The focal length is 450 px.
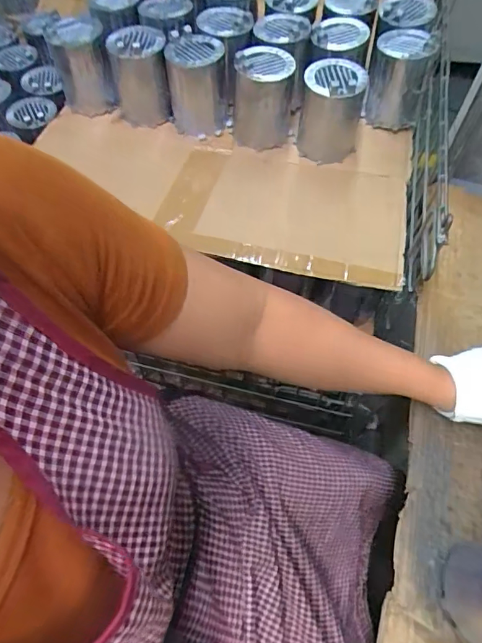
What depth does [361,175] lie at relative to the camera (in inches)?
27.41

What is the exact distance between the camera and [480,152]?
63.5 centimetres

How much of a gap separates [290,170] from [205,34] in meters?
0.239

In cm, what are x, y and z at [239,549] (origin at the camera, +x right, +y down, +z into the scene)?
(-0.2, 26.4, 52.1)

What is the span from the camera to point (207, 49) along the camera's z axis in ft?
2.231

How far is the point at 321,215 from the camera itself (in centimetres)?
69.6

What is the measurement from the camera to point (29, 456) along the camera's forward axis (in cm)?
23.9

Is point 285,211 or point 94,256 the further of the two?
point 285,211

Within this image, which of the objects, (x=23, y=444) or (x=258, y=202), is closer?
(x=23, y=444)

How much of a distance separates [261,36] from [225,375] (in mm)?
616

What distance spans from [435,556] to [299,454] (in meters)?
0.227

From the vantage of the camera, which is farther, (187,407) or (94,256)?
(187,407)

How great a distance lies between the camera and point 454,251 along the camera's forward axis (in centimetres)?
58.4

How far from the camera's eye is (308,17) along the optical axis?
28.21 inches

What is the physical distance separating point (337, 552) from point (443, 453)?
27.8 centimetres

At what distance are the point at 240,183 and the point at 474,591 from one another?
59.1 centimetres

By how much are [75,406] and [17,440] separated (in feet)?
0.117

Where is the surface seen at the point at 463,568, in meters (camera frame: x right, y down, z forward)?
(0.184, 0.204, 0.372)

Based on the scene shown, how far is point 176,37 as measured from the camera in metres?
0.665

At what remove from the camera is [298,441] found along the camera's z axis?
0.639 meters

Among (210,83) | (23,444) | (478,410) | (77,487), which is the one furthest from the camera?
(210,83)

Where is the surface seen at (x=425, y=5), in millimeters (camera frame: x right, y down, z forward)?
(288, -495, 704)

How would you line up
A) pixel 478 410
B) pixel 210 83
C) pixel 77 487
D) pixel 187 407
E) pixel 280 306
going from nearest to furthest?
pixel 77 487 < pixel 280 306 < pixel 478 410 < pixel 187 407 < pixel 210 83
